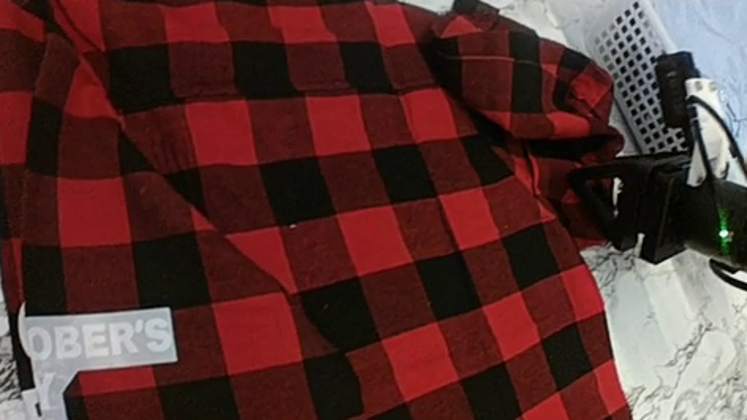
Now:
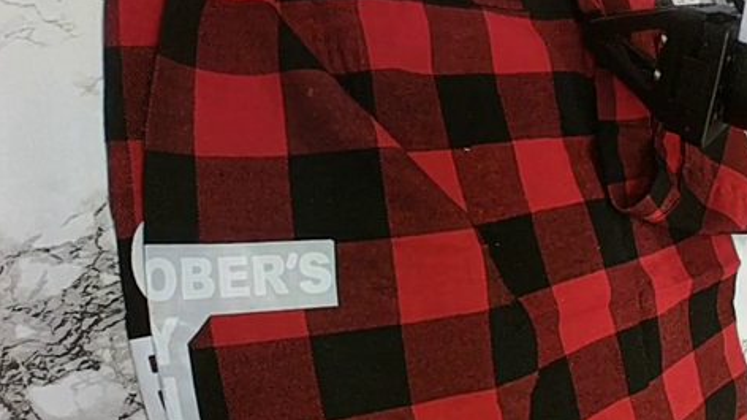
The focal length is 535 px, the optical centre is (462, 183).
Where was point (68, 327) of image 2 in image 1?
[2, 365]
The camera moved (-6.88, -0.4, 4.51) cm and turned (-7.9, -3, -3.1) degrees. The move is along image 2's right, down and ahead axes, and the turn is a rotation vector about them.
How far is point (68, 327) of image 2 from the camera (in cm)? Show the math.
Same point in image 1: (2, 365)
Lens distortion: too large to triangulate
Depth by eye ≈ 15.8 cm
